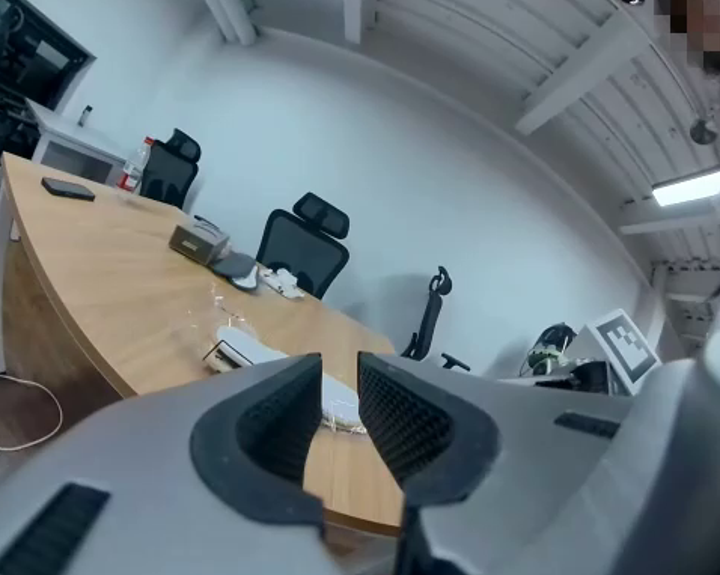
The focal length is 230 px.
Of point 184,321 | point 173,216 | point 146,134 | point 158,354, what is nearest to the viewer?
point 158,354

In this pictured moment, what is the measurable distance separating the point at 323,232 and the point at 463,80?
193.8 cm

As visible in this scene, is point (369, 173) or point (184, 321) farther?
point (369, 173)

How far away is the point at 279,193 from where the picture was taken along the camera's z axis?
5.448 ft

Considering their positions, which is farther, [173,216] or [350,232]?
[350,232]

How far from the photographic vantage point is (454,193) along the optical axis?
1717 mm

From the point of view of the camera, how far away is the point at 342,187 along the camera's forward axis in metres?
1.676

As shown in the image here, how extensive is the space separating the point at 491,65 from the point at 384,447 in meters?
2.576

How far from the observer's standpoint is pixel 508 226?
1.783 meters

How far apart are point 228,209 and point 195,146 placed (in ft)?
1.936

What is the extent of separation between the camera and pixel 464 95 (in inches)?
58.97

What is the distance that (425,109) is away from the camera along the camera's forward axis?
62.50 inches

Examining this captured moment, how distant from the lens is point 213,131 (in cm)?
152.0

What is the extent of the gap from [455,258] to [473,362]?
0.954 metres

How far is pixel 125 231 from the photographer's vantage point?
377 millimetres

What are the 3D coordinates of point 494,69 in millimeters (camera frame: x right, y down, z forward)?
(1273, -1842, 1309)

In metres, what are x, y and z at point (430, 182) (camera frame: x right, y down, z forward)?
(0.587, -0.834, 1.696)

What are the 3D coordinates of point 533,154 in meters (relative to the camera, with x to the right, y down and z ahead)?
(1.636, -1.134, 1.602)

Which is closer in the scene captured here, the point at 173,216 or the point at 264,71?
the point at 173,216

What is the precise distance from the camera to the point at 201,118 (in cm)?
147.9

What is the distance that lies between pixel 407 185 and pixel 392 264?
645mm

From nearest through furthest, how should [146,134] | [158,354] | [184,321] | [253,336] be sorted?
[158,354], [184,321], [253,336], [146,134]

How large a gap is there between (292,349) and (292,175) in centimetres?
162.2
